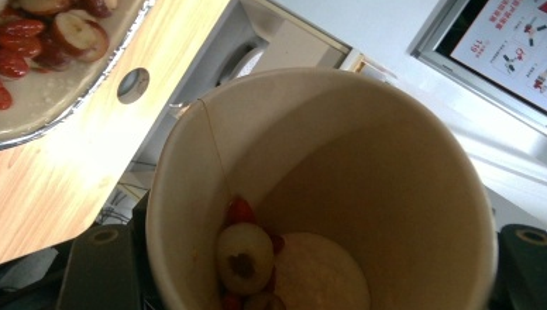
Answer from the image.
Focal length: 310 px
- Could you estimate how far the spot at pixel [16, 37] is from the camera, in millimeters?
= 103
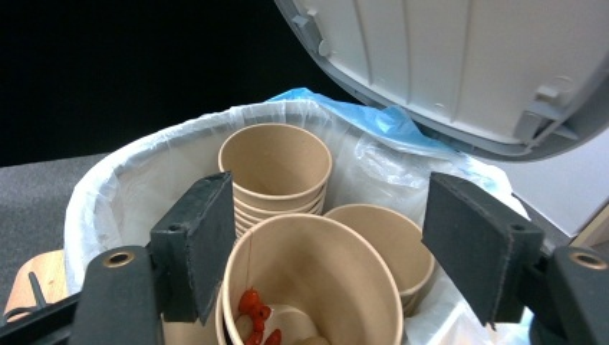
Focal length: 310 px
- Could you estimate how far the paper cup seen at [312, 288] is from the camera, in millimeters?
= 178
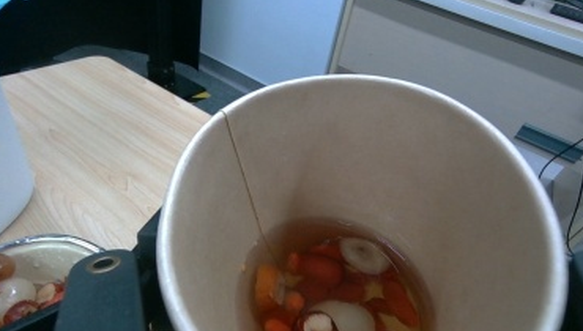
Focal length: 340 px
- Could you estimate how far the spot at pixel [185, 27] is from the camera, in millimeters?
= 1583
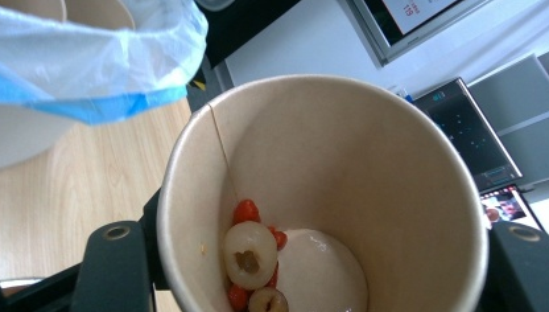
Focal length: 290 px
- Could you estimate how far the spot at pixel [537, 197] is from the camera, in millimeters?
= 1868
